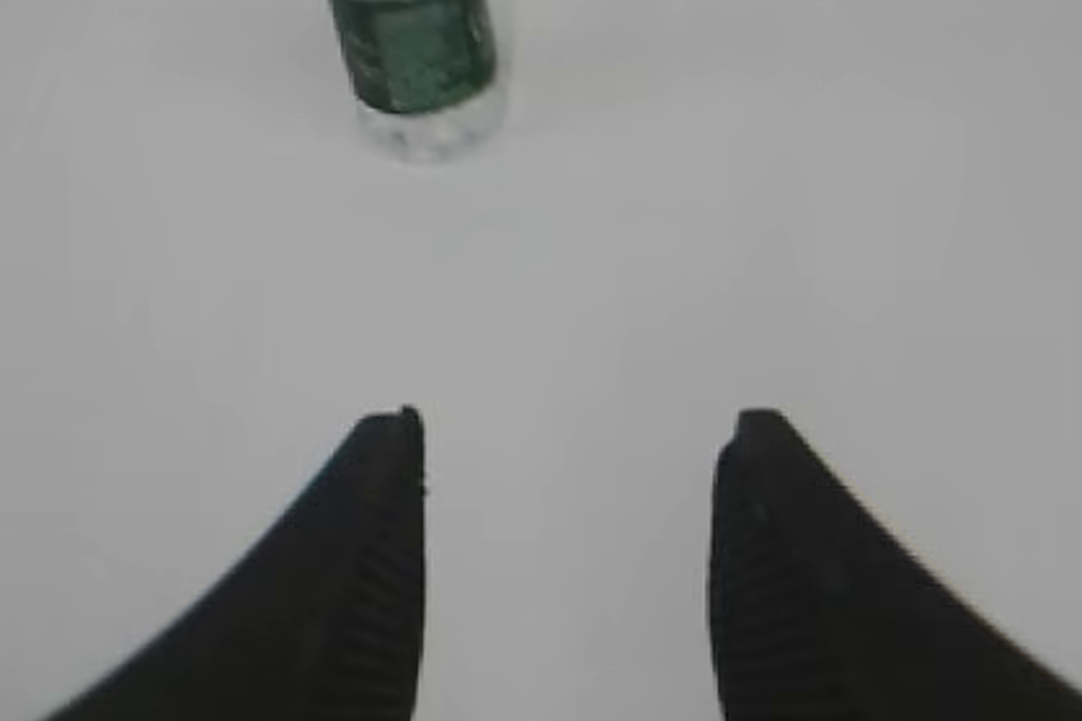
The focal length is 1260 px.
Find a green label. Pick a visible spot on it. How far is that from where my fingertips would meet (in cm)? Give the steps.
Where the fingertips would meet: at (559, 457), depth ≈ 12.1 cm
Green label: at (419, 50), depth ≈ 45.8 cm
Ahead = object depth − fingertip depth = 45.8 − 12.1 = 33.7 cm
Right of the fingertips ≈ -5.4 cm
Down from the fingertips ≈ -7.7 cm
Straight-line distance = √(ahead² + right² + down²) = √(33.7² + (-5.4)² + (-7.7)²) = 35.0 cm
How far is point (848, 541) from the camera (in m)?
0.091
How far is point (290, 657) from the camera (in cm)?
7.7
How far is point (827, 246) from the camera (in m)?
0.458
